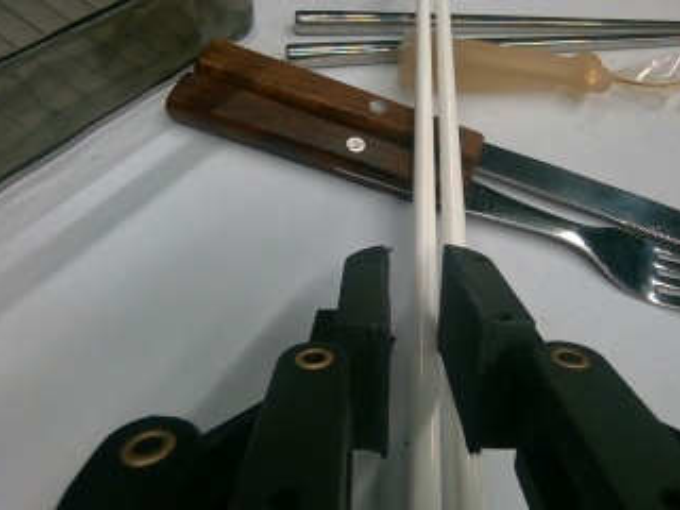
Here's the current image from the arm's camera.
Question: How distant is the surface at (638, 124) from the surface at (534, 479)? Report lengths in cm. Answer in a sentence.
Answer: The Euclidean distance from the surface at (534, 479) to the surface at (638, 124) measures 16.4 cm.

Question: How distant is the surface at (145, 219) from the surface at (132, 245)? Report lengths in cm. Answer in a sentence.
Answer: The Euclidean distance from the surface at (132, 245) to the surface at (145, 219) measures 0.8 cm.

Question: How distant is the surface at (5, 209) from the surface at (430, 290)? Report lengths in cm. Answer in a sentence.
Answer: The Euclidean distance from the surface at (430, 290) to the surface at (5, 209) measures 11.7 cm.

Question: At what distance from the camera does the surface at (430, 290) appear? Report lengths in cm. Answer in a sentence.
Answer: The depth of the surface at (430, 290) is 10.1 cm.

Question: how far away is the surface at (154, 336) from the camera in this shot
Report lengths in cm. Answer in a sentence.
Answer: The surface at (154, 336) has a depth from the camera of 11.6 cm.

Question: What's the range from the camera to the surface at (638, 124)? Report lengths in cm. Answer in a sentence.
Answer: From the lens, the surface at (638, 124) is about 17.1 cm away.

